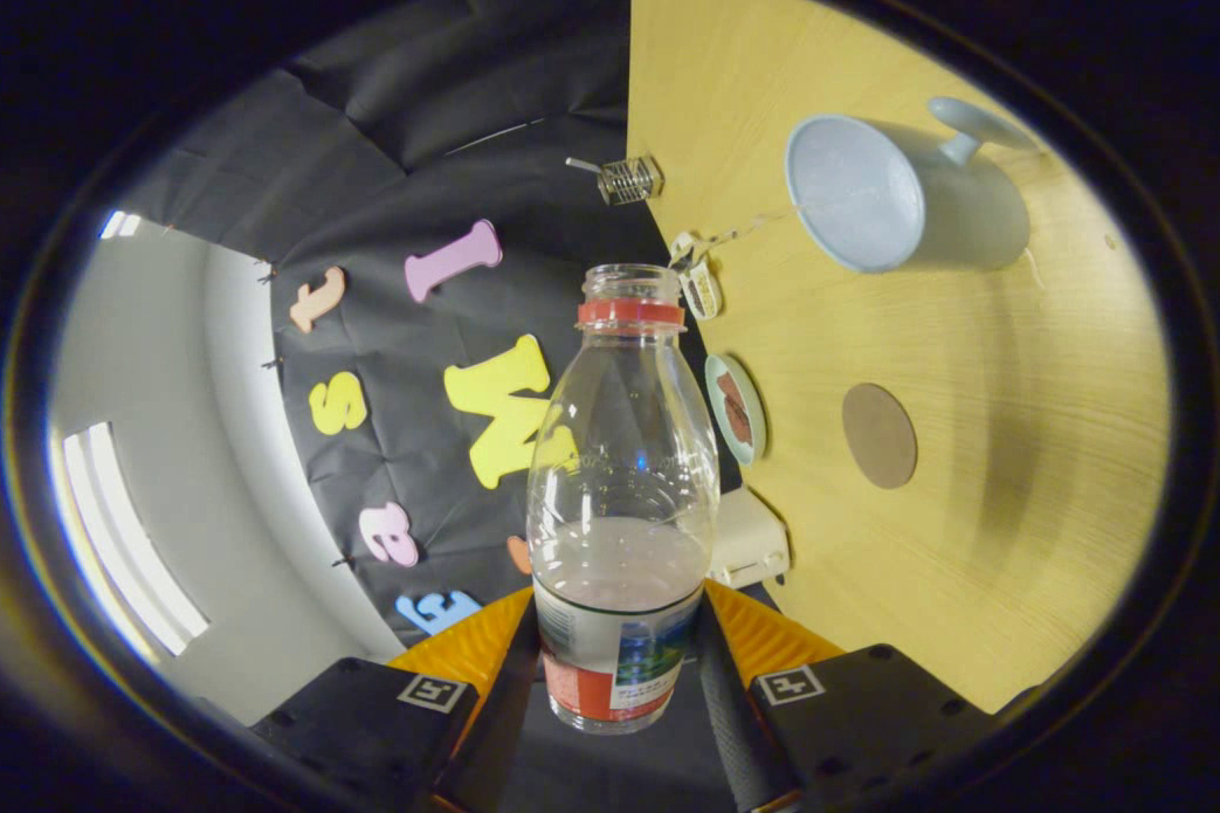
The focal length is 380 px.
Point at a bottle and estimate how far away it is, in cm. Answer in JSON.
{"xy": [624, 480], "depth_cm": 9.3}
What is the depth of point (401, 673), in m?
0.064
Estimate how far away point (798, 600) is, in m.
0.555
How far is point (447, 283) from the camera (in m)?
0.867
